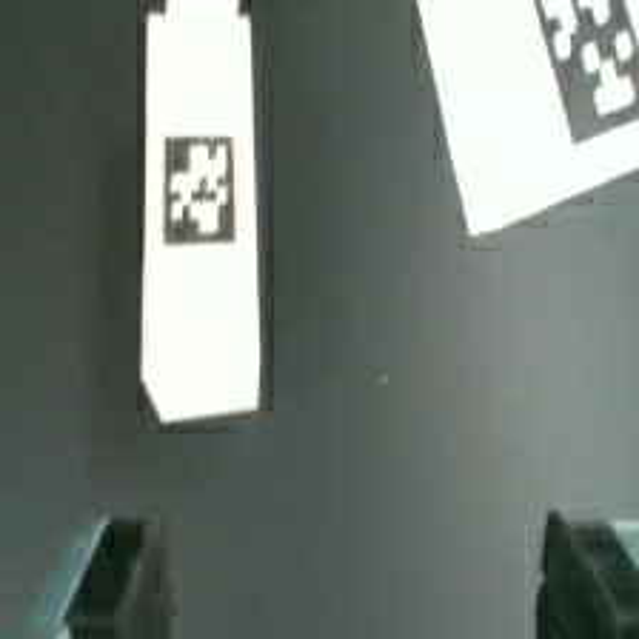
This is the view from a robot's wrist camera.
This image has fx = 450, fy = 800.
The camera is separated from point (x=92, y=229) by 16 cm.
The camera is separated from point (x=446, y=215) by 18 cm.
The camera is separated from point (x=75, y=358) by 15 cm.
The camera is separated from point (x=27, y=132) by 16 cm.
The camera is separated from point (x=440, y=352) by 17 cm.
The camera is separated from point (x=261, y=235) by 16 cm.
